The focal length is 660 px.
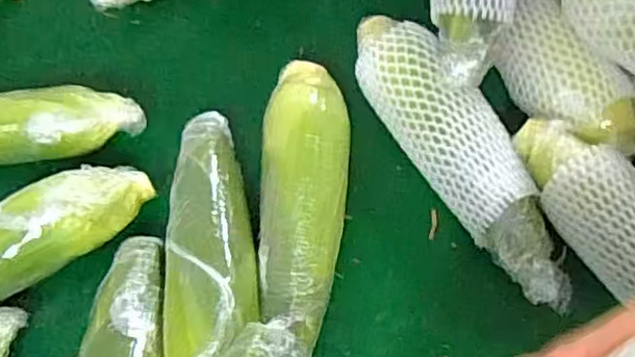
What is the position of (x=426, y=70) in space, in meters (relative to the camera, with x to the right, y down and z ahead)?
(0.084, -0.081, 0.505)

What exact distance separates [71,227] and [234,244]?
12.4cm

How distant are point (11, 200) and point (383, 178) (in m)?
0.28

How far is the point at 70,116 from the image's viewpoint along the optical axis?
555mm

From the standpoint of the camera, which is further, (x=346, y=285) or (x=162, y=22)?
(x=162, y=22)

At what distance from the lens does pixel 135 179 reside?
53.7 centimetres

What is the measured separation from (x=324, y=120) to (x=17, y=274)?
25.6 centimetres

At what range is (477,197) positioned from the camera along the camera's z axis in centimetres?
47.5

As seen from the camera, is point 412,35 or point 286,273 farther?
point 412,35

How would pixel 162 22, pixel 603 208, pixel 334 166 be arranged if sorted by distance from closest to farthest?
pixel 603 208 < pixel 334 166 < pixel 162 22

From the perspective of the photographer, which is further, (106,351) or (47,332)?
(47,332)

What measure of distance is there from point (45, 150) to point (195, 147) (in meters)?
0.12

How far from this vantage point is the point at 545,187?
475 millimetres

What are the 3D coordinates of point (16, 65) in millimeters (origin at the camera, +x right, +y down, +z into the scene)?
(-271, -101, 651)

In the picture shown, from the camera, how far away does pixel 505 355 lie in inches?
18.84

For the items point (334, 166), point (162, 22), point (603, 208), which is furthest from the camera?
point (162, 22)

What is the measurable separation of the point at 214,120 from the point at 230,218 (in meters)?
0.09

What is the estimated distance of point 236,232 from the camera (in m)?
0.49

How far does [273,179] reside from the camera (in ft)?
1.64

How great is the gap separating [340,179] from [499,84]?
15.6 centimetres

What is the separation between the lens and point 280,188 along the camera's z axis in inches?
19.48

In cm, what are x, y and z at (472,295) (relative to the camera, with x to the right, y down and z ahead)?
(12.1, 9.1, 50.1)

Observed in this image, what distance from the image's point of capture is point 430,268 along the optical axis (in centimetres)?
51.4
